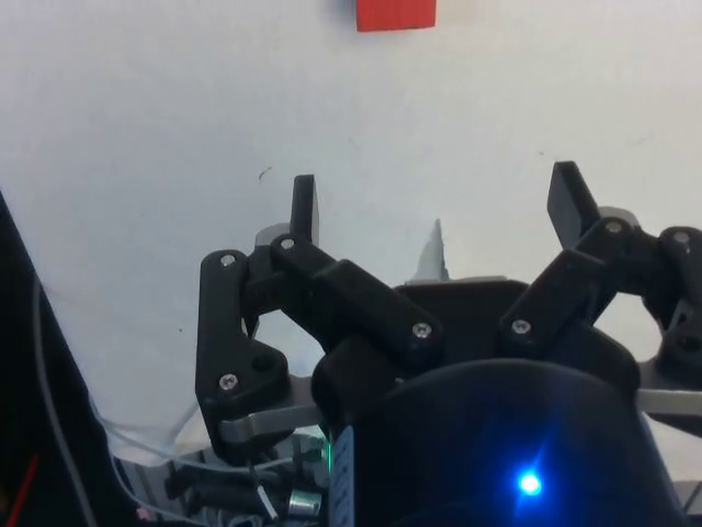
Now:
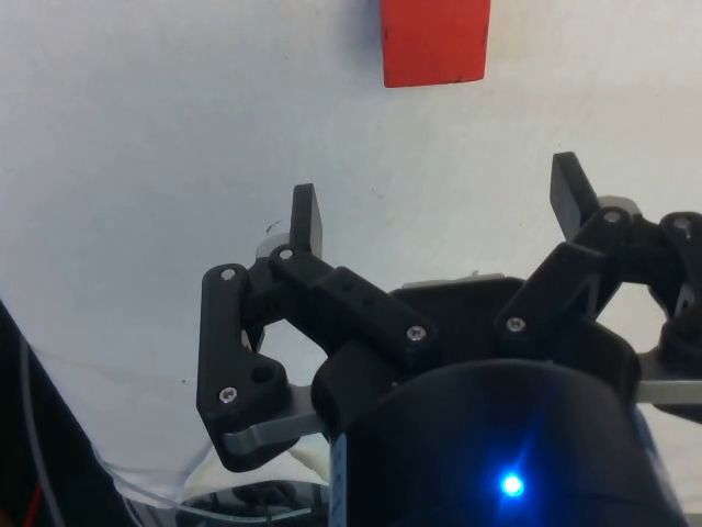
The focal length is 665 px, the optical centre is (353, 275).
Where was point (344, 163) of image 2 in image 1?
[326, 112]
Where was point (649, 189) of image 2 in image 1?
[582, 142]
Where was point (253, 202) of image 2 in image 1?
[248, 148]
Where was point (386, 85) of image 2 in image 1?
[358, 29]
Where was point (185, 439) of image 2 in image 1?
[178, 393]
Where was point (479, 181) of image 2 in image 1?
[440, 132]
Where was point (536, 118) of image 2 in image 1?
[485, 74]
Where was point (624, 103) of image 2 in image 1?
[556, 63]
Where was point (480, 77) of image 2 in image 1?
[433, 24]
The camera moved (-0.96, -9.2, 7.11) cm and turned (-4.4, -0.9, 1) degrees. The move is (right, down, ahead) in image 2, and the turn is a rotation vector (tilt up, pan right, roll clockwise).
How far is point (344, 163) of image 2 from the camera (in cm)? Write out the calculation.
Same point in image 1: (326, 112)
Lens distortion: small
With the camera's turn undone = (326, 112) rotated by (4.4, 0.9, -1) degrees = (333, 57)
Disparity in y = 57 - 163 = -106 px
Pixels from centre = 57 - 275 = -218 px
Depth = (focal length · move down - pixels from centre · move ahead) / disparity = (665 · (-9.2) - (-218) · 7.11) / (-106) = (-6118 - (-1549.98)) / (-106) = -4568.02 / (-106) = 43.1 cm
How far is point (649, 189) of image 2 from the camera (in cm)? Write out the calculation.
Same point in image 1: (582, 142)
Lens distortion: small
With the camera's turn undone = (582, 142) rotated by (4.4, 0.9, -1) degrees = (595, 83)
Disparity in y = 83 - 189 = -106 px
Pixels from centre = 83 - 275 = -192 px
Depth = (focal length · move down - pixels from centre · move ahead) / disparity = (665 · (-9.2) - (-192) · 7.11) / (-106) = (-6118 - (-1365.12)) / (-106) = -4752.88 / (-106) = 44.8 cm
